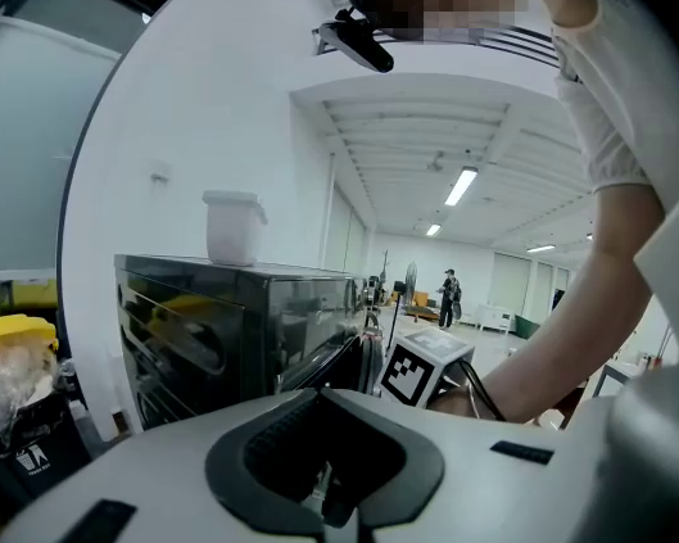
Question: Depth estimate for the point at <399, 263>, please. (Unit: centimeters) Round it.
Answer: The depth is 590 centimeters.

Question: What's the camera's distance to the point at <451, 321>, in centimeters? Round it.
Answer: 457 centimeters from the camera.

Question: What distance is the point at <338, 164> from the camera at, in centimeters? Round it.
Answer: Roughly 282 centimeters from the viewpoint.

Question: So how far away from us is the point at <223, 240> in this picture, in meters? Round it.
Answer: Depth: 0.23 meters.

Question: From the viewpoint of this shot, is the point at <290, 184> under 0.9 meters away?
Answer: no

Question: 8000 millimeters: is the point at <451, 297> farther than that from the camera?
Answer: no

